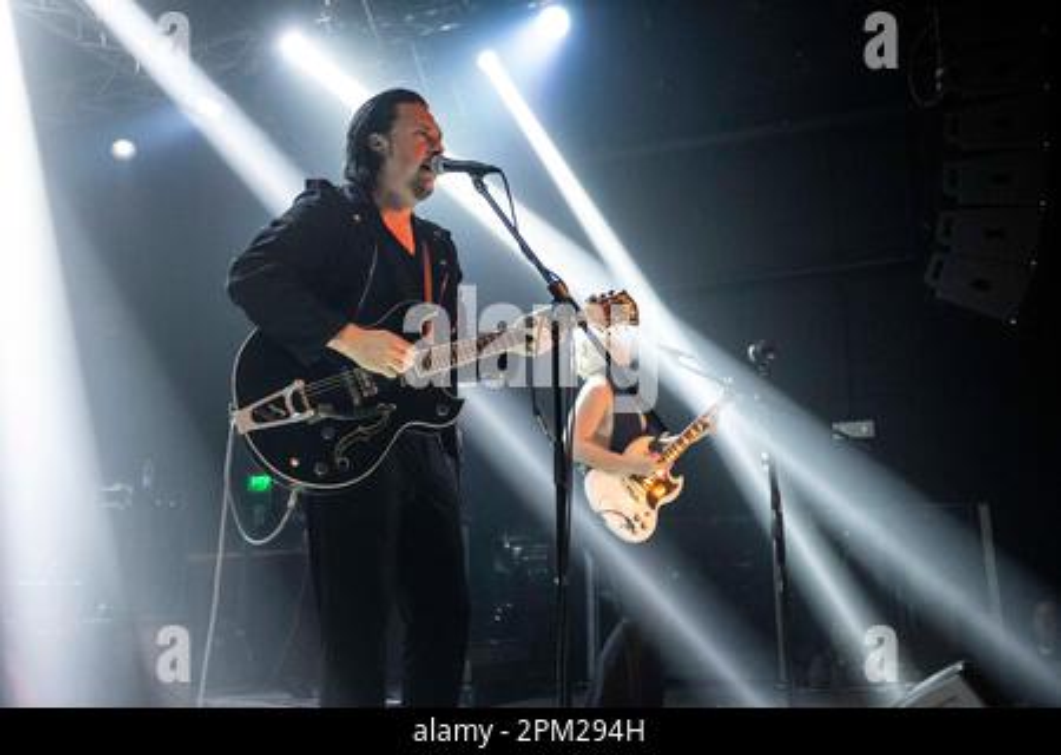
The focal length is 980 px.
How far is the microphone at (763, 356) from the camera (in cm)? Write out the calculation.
Opposite edges: (762, 340), (762, 373)
Physical size across the line of sight ≈ 16.4 cm
Size in pixels = 373 - 340 = 33 px
Depth = focal length × physical size / size in pixels = 980 × 16.4 / 33 = 487.0 cm
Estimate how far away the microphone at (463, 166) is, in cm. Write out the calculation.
Opposite edges: (434, 164), (501, 169)
Physical size across the line of sight ≈ 17.8 cm
Size in pixels = √((501 - 434)² + (169 - 164)²) = 67 px
Depth = focal length × physical size / size in pixels = 980 × 17.8 / 67 = 260.4 cm
